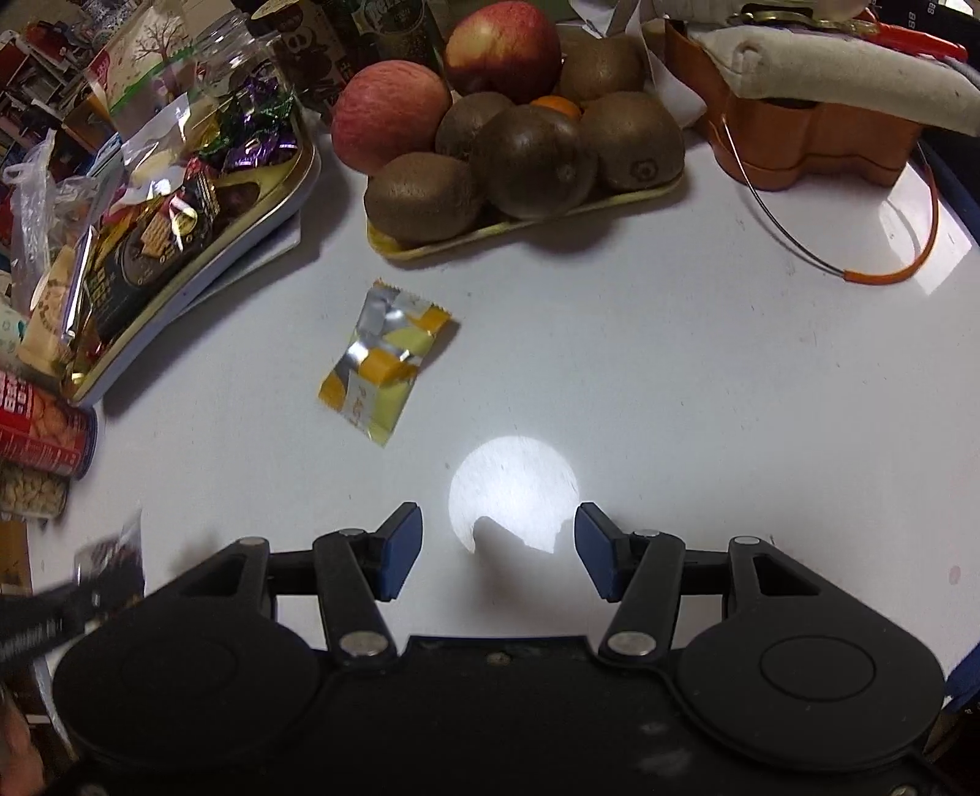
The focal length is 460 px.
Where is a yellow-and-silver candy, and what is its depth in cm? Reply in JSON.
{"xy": [383, 362], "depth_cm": 22.2}
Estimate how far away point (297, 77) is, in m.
0.26
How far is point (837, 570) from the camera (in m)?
0.16
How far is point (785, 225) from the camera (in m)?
0.21
